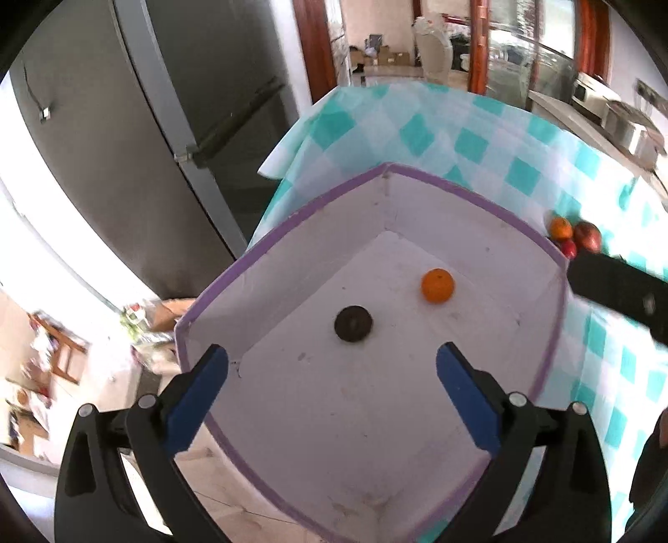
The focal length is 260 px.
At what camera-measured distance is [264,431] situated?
0.235m

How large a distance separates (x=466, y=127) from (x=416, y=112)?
0.143 m

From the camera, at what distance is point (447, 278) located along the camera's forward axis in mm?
277

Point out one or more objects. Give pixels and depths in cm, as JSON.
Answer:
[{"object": "grey fridge", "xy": [138, 159], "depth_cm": 39.4}, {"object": "dark round fruit", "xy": [353, 324], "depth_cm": 27.0}]

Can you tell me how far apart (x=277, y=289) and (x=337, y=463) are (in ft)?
0.649

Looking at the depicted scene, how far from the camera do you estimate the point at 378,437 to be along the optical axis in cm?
22.0

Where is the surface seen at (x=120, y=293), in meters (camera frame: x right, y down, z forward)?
(-0.980, 0.081, 0.891)

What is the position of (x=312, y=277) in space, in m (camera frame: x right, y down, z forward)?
(-0.024, 0.003, 0.314)

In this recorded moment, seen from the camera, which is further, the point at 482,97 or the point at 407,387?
the point at 482,97

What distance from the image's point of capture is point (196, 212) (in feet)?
1.781

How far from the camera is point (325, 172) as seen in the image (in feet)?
0.956

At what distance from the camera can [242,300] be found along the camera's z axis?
0.245m

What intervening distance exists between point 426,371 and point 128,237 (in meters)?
0.862

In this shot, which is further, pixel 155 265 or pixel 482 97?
pixel 155 265

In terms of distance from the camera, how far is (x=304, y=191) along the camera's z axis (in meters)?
0.289

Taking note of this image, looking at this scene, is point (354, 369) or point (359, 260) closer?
point (354, 369)

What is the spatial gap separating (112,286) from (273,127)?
38.28 inches

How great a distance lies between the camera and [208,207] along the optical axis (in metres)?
0.531
